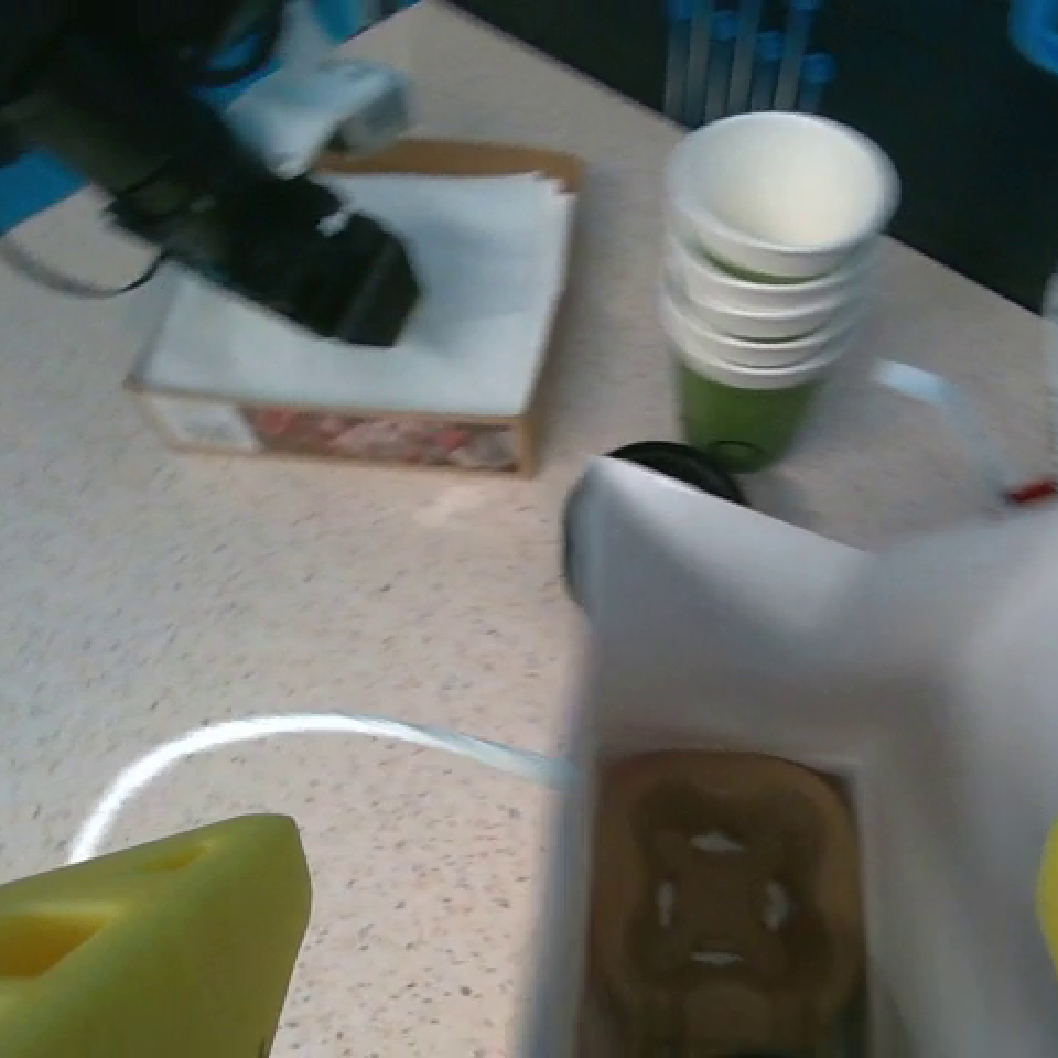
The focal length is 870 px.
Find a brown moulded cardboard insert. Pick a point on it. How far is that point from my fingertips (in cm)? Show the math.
Where the fingertips would meet: pixel (670, 858), depth ≈ 9.3 cm
Brown moulded cardboard insert: pixel (710, 893), depth ≈ 37.5 cm
Forward = object depth - fingertip depth = 37.5 - 9.3 = 28.2 cm
Right of the fingertips ≈ 2.2 cm
Down from the fingertips ≈ 12.1 cm
Straight-line distance = √(forward² + right² + down²) = √(28.2² + 2.2² + 12.1²) = 30.8 cm
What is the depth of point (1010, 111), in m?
0.49
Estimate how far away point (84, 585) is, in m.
0.44
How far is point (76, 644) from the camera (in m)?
0.43
